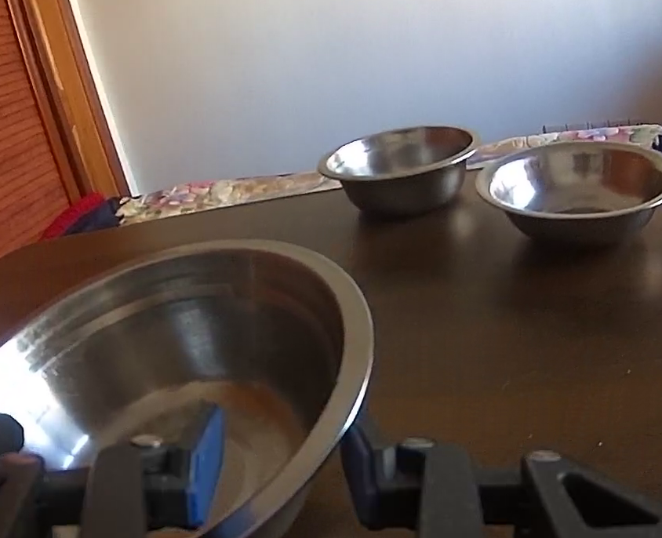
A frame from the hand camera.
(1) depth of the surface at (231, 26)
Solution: about 2.105 m
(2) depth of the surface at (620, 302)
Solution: about 0.269 m
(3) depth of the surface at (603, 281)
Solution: about 0.289 m
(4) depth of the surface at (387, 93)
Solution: about 2.092 m
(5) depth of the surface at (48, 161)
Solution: about 1.335 m
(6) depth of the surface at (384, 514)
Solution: about 0.094 m
